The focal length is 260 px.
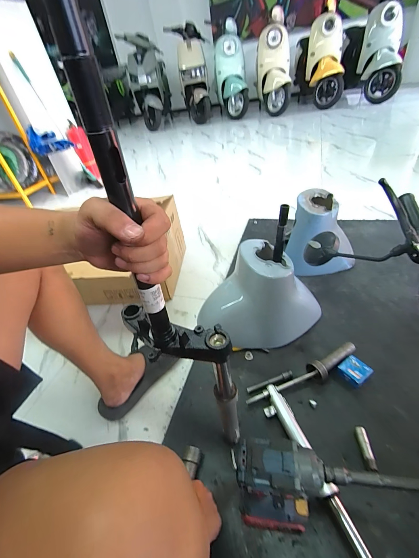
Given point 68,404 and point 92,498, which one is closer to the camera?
point 92,498

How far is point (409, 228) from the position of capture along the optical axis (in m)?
0.502

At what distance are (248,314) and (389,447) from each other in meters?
0.430

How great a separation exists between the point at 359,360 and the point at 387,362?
0.083 metres

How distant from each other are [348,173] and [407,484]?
1881 mm

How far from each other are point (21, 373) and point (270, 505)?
20.31 inches

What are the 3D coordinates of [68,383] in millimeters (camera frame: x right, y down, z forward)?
(-442, 327, 816)

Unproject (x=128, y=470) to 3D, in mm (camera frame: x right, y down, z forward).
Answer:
(-68, 160, 218)

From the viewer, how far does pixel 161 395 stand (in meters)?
0.742

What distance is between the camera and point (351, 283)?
3.153 feet

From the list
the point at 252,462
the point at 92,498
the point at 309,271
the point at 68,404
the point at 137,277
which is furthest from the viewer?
the point at 309,271

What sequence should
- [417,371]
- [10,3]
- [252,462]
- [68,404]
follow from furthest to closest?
[10,3] → [68,404] → [417,371] → [252,462]

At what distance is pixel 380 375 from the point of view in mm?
679

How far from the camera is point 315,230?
34.91 inches

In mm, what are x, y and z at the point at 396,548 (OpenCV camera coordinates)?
(322, 466, 450)

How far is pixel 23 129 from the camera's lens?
1924 mm

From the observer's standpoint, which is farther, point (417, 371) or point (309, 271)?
point (309, 271)

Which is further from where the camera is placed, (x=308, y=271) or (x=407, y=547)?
(x=308, y=271)

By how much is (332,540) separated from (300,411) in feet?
0.738

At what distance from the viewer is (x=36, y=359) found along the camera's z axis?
34.06 inches

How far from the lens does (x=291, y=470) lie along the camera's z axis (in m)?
0.339

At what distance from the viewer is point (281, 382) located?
2.262 ft

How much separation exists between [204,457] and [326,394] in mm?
338
